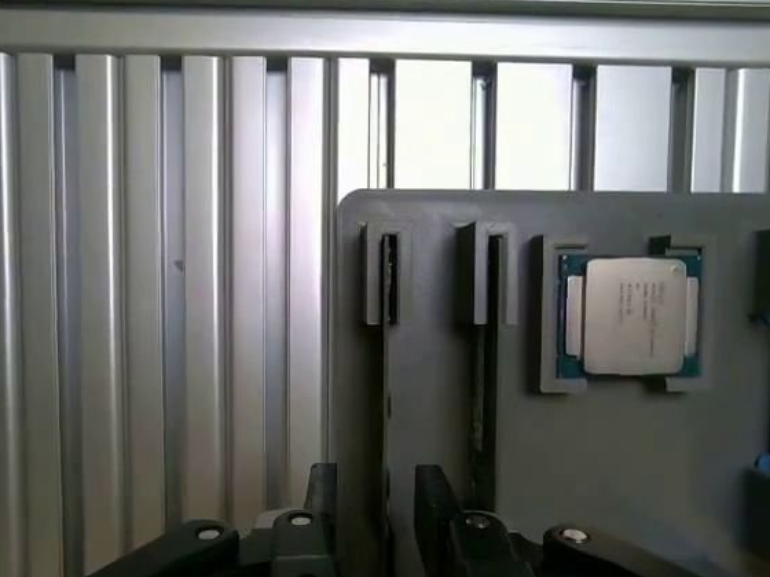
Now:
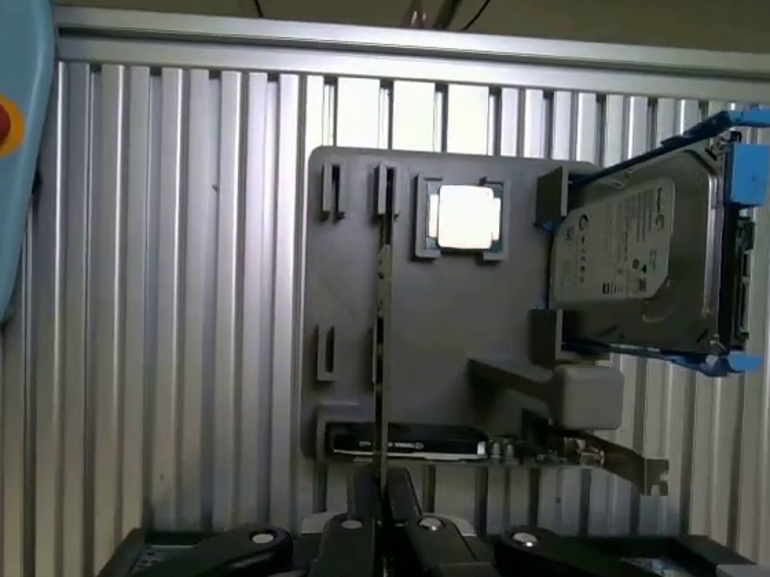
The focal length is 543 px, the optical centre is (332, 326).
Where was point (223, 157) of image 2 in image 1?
[190, 211]
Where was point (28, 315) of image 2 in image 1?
out of view
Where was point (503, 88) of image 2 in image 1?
[699, 68]
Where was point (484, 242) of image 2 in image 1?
[670, 362]
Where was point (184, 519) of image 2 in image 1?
out of view
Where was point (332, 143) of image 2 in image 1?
[384, 179]
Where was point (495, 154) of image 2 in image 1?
[681, 187]
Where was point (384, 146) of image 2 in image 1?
[477, 180]
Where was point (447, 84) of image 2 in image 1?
[595, 65]
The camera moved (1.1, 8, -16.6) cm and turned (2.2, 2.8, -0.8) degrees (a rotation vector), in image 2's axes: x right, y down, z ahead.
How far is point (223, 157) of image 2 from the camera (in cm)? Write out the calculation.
Same point in image 1: (190, 211)
Lens distortion: small
With the camera's turn undone = (190, 211) rotated by (-2.2, -2.8, 0.8) degrees = (164, 229)
Shift in y = 229 - 157 = 72 px
Pixels from centre = 229 - 326 = -97 px
Depth = (focal length · move down - pixels from centre · move ahead) / shift = (543 · 8 - (-97) · (-16.6)) / 72 = (4344 - 1610.2) / 72 = 2733.8 / 72 = 38.0 cm
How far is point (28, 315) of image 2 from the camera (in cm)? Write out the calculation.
Same point in image 1: out of view, so can't triangulate
Depth by eye ≈ 36.5 cm
